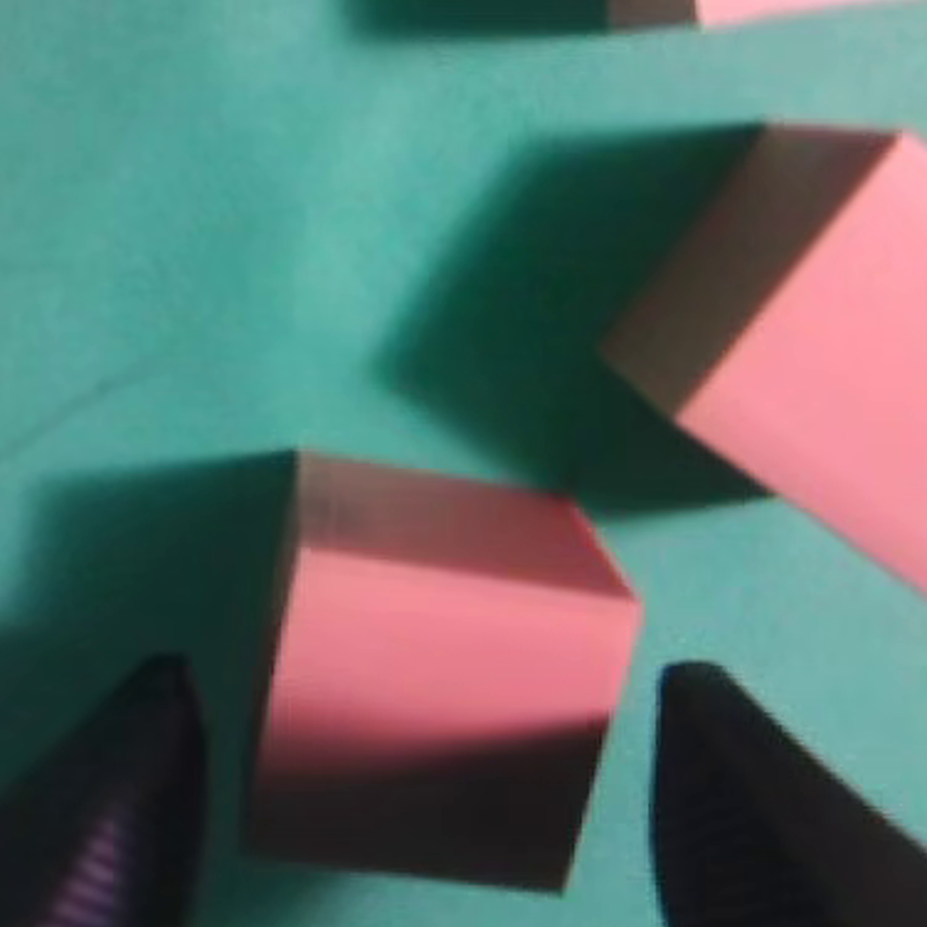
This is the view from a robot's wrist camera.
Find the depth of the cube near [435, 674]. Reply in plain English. The range from the camera to the cube near [435, 674] is 10.3 centimetres.
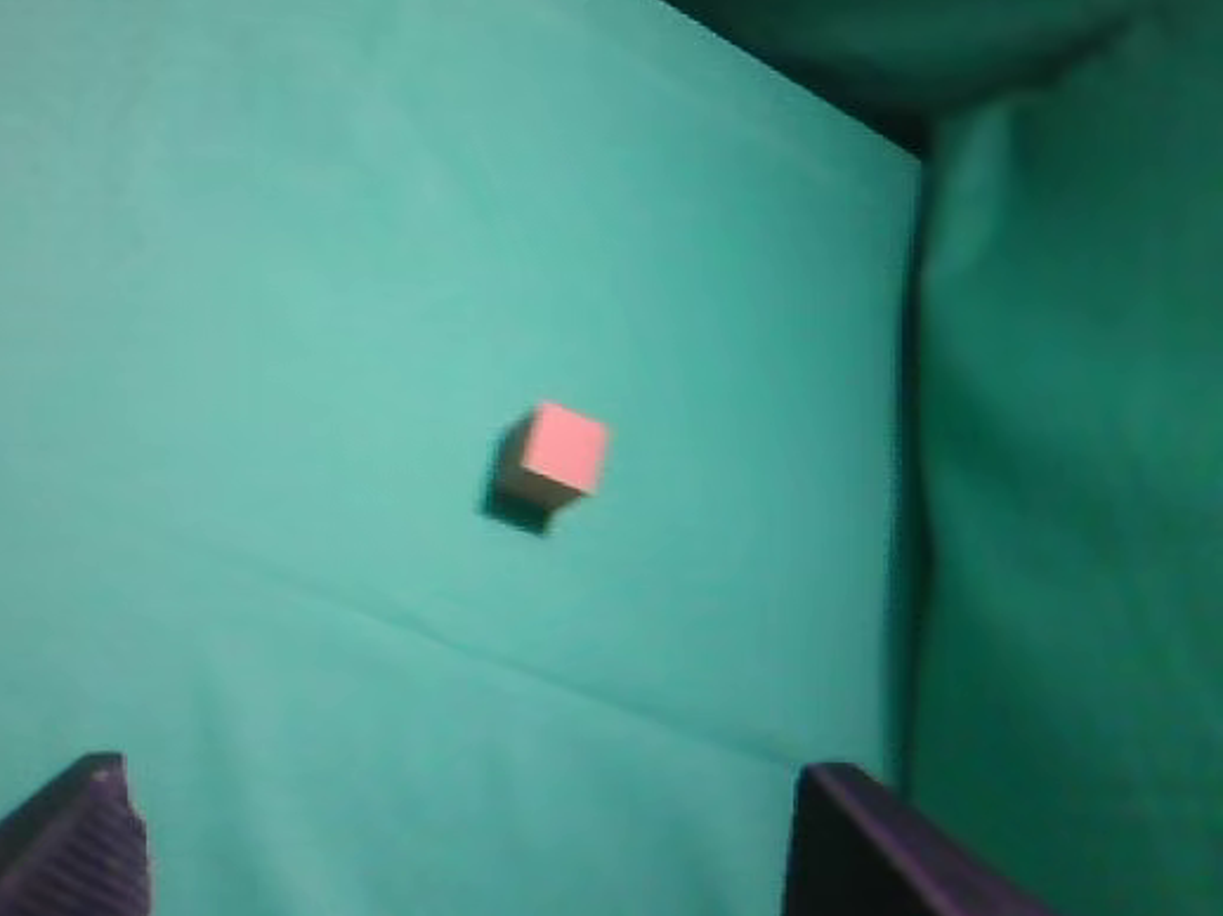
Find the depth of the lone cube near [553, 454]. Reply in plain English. The range from the camera to the lone cube near [553, 454] is 44.7 centimetres.
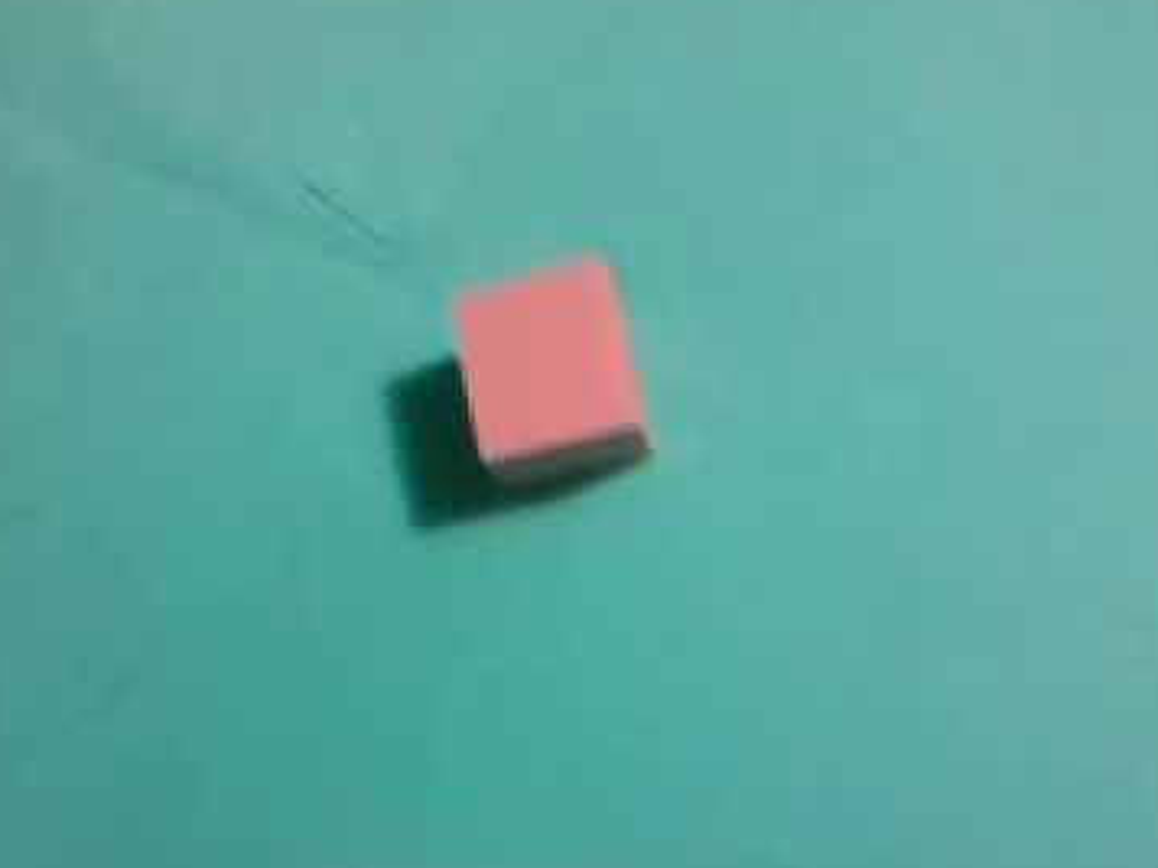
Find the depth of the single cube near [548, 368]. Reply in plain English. The range from the camera to the single cube near [548, 368] is 28.7 centimetres.
